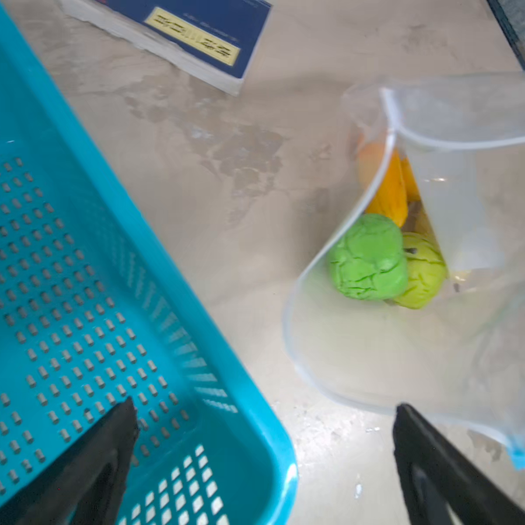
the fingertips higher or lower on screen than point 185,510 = higher
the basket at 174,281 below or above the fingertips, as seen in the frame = above
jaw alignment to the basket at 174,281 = left 0.047 m; up 0.002 m
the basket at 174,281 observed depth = 0.162 m
